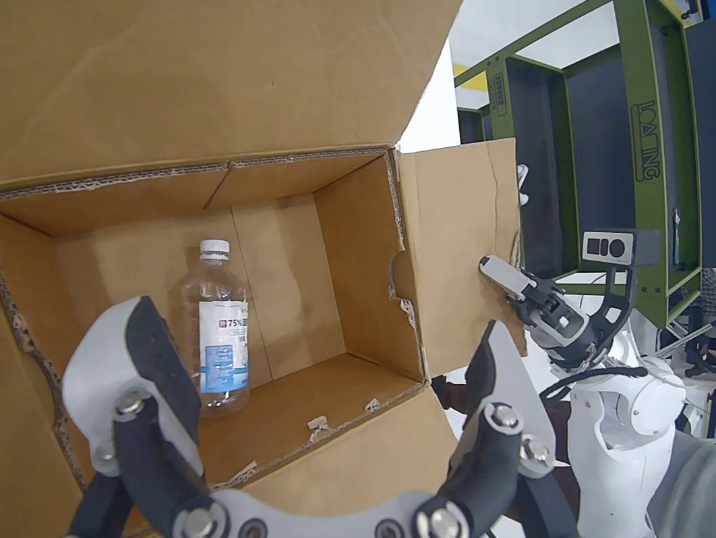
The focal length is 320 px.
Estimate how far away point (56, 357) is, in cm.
20.5
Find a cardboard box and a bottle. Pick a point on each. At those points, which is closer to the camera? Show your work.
Cardboard box: at (127, 107), depth ≈ 16.1 cm
Bottle: at (211, 325), depth ≈ 32.0 cm
Depths: 16.1 < 32.0
Answer: cardboard box
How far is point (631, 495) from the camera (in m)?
0.37
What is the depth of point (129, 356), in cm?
8.3
